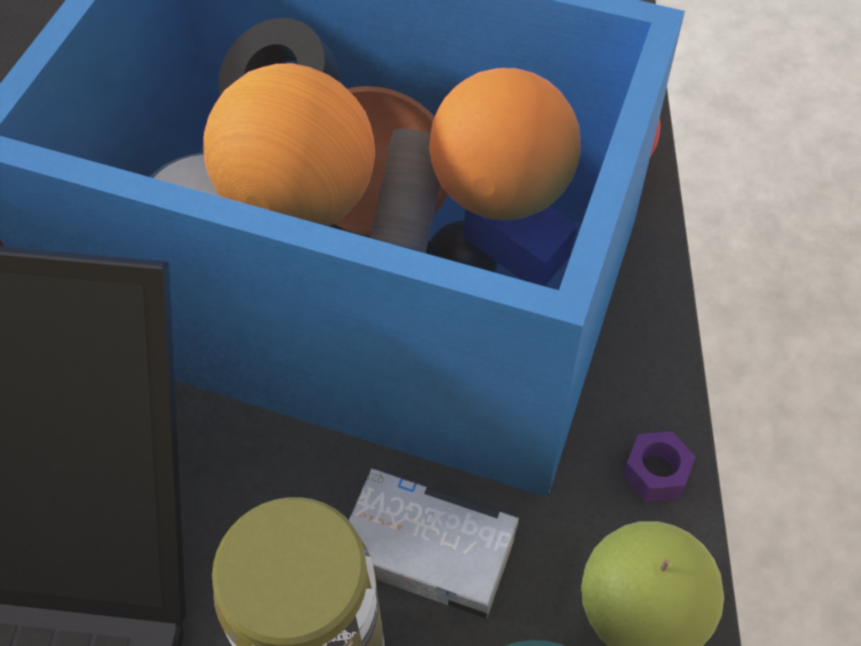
The camera sees the block at (524, 242) at a depth of 58 cm.
The distance from the camera to the box at (433, 542) is 55 cm.
Out of the jar at (296, 579) and the point at (756, 99), closest to the camera is the jar at (296, 579).
